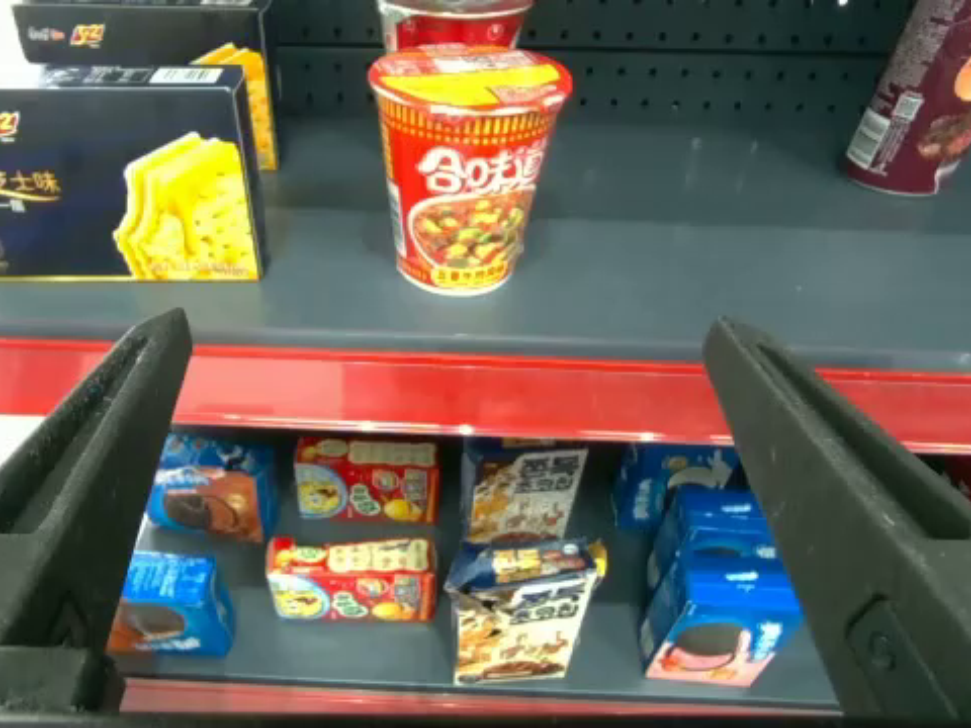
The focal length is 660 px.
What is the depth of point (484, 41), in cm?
31.4
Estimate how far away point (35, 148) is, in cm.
31.8
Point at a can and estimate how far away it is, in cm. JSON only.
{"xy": [468, 100], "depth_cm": 27.1}
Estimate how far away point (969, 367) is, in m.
0.30
